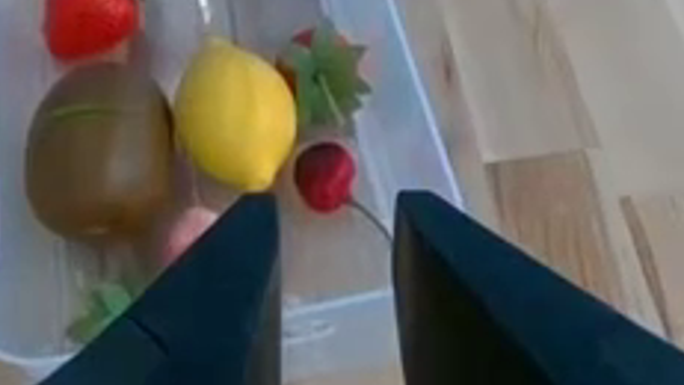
1. Seen from the camera, in which direction would pushing the brown kiwi sideways first bring it nearer to the yellow lemon: right or left?
A. right
B. left
A
2. Which way in the image would the yellow lemon need to slide to cover the brown kiwi, right or left?
A. right
B. left
B
